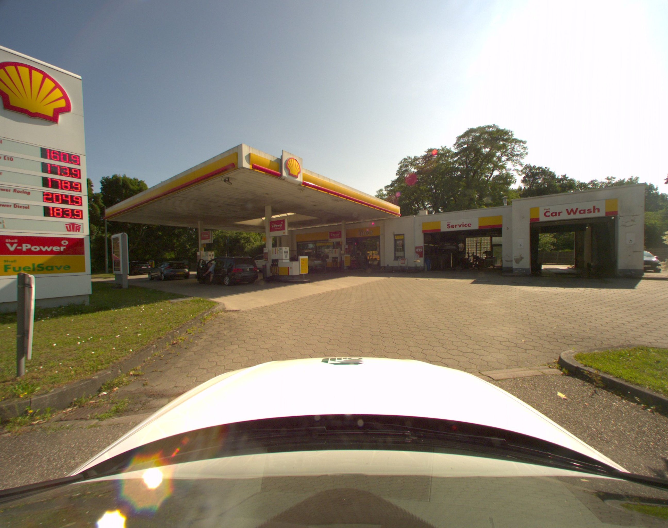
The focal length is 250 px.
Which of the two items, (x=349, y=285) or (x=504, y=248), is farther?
(x=504, y=248)

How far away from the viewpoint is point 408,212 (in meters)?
47.0

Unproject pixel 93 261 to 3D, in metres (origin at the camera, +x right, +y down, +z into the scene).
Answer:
(-7.80, -0.04, 7.94)

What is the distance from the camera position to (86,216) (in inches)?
306

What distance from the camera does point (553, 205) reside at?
14.0 metres

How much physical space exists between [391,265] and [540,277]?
10477mm

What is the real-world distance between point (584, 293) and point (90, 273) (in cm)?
1603

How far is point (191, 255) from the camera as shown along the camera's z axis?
3740 centimetres

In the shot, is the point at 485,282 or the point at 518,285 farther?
the point at 485,282

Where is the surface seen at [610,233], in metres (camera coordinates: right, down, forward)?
(16.74, -1.75, 15.40)

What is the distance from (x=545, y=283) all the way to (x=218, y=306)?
1303cm

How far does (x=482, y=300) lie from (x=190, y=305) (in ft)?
30.5

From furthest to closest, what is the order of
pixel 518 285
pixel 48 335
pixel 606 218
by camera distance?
pixel 606 218 > pixel 518 285 > pixel 48 335

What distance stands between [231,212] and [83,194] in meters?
10.5

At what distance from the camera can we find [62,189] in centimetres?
734

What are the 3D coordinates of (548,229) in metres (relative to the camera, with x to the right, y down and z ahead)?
(13.52, -2.12, 16.11)

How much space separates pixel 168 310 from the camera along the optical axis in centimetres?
703

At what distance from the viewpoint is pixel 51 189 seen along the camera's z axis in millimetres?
7191

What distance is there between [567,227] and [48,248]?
2416 cm

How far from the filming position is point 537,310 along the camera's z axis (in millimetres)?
6542

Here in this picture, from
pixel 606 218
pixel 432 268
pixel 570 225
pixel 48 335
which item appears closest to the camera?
pixel 48 335

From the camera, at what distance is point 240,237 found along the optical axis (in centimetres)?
3551

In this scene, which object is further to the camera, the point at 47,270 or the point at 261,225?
the point at 261,225
